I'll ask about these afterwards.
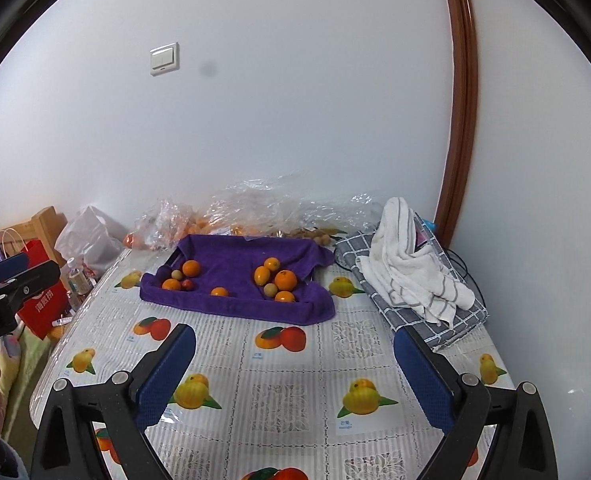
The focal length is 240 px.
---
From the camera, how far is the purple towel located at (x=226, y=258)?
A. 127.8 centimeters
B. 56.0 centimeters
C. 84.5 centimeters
B.

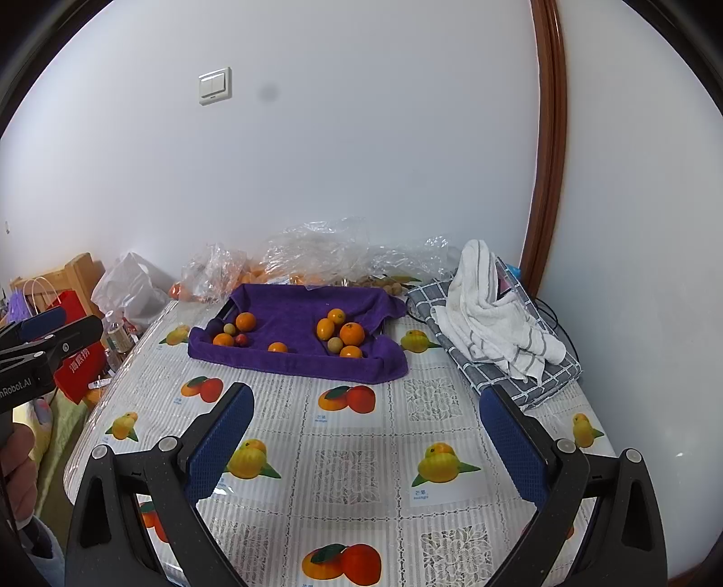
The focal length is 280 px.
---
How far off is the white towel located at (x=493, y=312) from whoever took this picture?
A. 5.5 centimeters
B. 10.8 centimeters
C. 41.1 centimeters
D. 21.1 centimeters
C.

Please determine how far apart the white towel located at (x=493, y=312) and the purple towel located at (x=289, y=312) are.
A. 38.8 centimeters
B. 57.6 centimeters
A.

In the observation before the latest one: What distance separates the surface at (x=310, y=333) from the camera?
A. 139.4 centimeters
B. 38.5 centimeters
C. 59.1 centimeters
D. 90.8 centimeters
B.

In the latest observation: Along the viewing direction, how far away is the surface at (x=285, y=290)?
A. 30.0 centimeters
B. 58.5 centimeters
B.

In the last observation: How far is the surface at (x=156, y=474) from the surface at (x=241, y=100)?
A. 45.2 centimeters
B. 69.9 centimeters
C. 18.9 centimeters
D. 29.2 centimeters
B.

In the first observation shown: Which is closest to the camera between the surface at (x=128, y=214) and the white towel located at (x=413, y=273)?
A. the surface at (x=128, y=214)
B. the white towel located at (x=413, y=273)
B.

